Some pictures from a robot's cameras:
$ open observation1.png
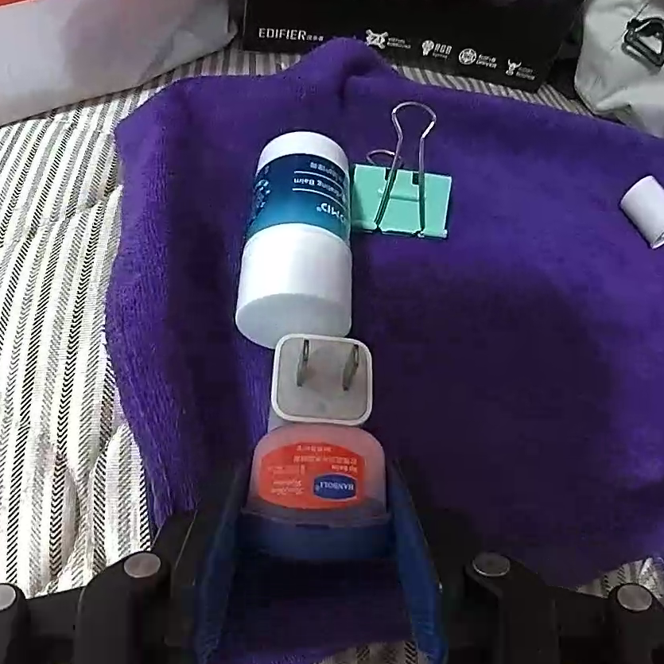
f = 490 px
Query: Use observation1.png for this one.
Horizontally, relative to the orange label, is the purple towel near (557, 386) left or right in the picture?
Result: Right.
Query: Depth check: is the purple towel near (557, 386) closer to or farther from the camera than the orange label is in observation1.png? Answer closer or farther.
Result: Farther.
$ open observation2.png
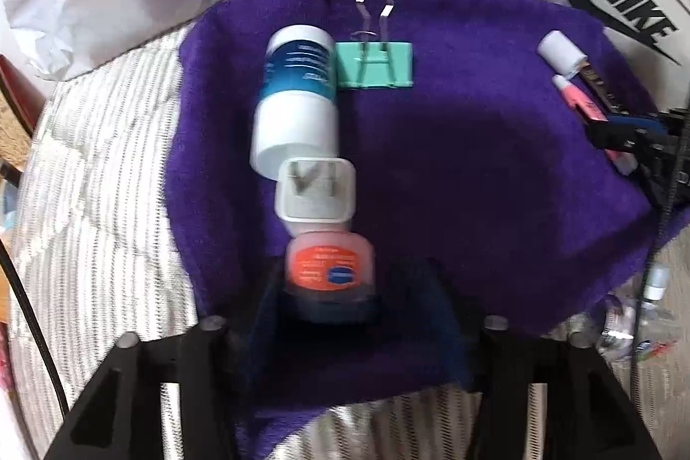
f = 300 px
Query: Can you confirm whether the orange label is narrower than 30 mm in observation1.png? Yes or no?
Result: Yes.
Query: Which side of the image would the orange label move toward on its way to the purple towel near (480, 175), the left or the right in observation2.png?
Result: Right.
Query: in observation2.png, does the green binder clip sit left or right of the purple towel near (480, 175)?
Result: Left.
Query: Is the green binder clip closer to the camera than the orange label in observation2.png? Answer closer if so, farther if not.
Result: Farther.
